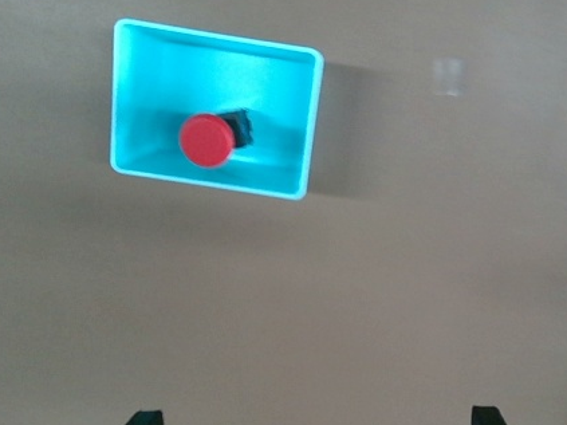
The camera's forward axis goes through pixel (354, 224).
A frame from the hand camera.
Input: Please determine the vector pointing from the gripper's fingertips to the red button, with components in m along the camera axes (x right, y forward, z up).
Output: (-0.096, 0.209, 0.127)
